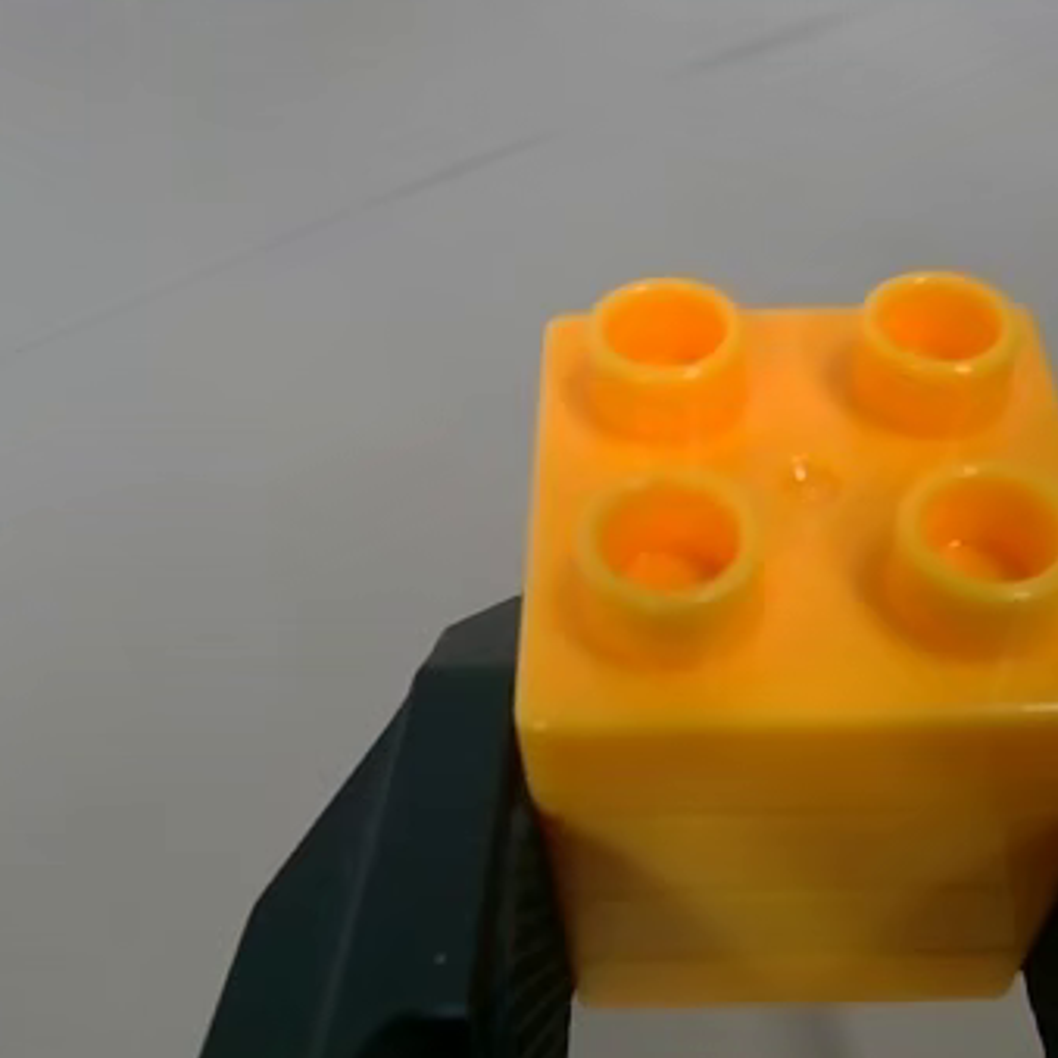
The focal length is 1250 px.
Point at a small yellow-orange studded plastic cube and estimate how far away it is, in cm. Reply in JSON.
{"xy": [834, 678], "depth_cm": 6.6}
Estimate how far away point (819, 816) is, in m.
0.070
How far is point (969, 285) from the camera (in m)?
0.080
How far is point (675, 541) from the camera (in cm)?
7.1
